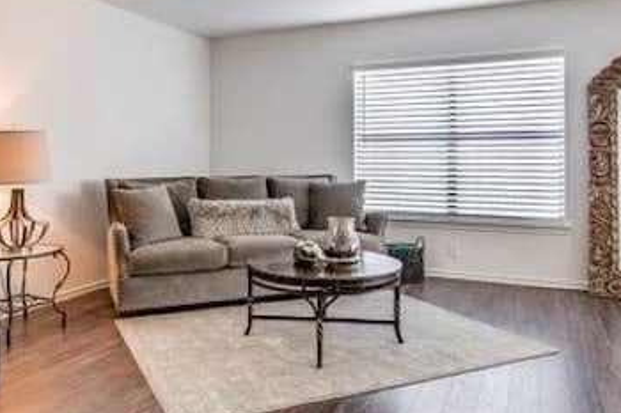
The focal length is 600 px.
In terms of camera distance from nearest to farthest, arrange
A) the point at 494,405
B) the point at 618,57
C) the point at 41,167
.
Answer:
1. the point at 494,405
2. the point at 41,167
3. the point at 618,57

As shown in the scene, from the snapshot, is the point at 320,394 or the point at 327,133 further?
the point at 327,133

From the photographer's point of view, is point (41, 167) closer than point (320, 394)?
No

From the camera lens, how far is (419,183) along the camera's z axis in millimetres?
5875

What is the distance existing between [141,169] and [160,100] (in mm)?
760

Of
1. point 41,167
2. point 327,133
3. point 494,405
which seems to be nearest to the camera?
point 494,405

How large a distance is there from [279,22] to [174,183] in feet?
6.50

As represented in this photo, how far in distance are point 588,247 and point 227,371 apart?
11.4ft

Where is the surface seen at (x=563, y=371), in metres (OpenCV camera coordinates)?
(1.29, 0.84, 3.39)

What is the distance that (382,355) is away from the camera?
11.5 feet

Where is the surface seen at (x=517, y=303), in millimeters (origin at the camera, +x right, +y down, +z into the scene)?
(1526, 717, 4826)

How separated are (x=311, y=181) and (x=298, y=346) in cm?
218

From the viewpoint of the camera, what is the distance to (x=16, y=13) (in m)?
4.04

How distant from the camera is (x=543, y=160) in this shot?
5430 millimetres

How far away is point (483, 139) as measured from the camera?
221 inches

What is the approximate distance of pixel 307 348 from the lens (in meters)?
3.57

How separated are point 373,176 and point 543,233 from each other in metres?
1.57

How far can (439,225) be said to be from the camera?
228 inches

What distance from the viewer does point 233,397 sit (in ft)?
9.40

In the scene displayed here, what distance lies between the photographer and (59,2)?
14.5 feet

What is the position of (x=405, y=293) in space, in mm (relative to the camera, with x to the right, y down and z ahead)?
(742, 687, 5058)

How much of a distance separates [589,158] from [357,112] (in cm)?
204

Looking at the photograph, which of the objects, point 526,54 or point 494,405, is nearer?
point 494,405
